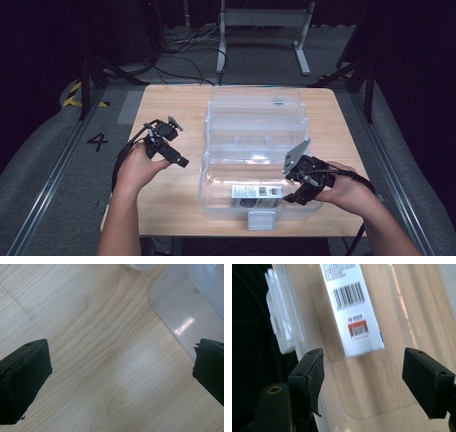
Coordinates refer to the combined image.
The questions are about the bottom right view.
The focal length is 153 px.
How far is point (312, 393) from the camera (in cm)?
7.3
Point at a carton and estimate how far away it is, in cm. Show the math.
Position in the image: (353, 309)
Opposite edges: (333, 311), (370, 301)
Span in pixels = √((370 - 333)² + (311 - 301)²) = 38 px
True span ≈ 3.3 cm
Depth = focal length × true span / span in pixels = 153 × 3.3 / 38 = 13.3 cm
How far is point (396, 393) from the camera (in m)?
0.220
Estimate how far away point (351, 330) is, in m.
0.133
